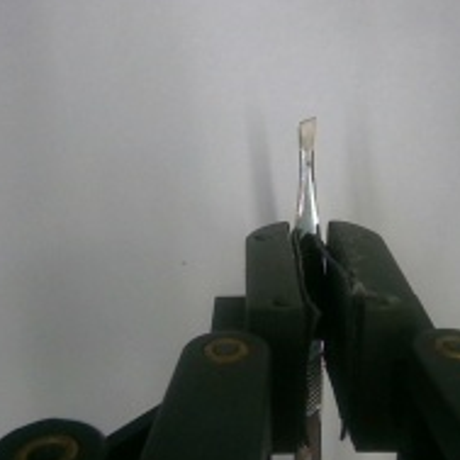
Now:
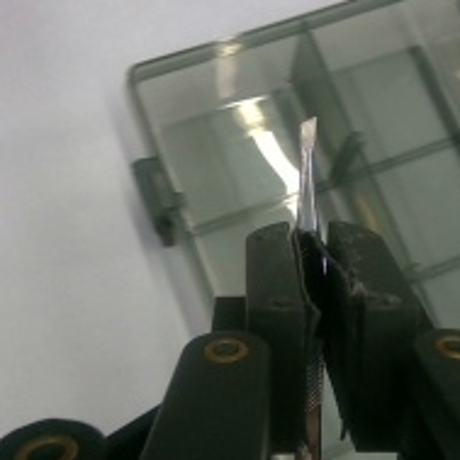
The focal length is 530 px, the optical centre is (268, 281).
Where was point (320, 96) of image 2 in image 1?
out of view
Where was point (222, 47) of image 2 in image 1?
out of view
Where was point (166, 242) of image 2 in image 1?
out of view
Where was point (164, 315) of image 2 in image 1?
out of view
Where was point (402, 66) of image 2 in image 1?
out of view
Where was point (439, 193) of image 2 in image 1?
out of view
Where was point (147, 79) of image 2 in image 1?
out of view
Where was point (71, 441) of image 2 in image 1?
on the gripper
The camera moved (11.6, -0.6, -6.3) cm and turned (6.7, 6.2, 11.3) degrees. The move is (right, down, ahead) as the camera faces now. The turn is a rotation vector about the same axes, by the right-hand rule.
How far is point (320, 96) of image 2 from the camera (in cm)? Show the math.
Match in image 1: out of view, so can't triangulate
Depth ≈ 19.1 cm
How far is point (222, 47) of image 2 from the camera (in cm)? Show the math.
Match in image 1: out of view, so can't triangulate
Depth ≈ 17.9 cm
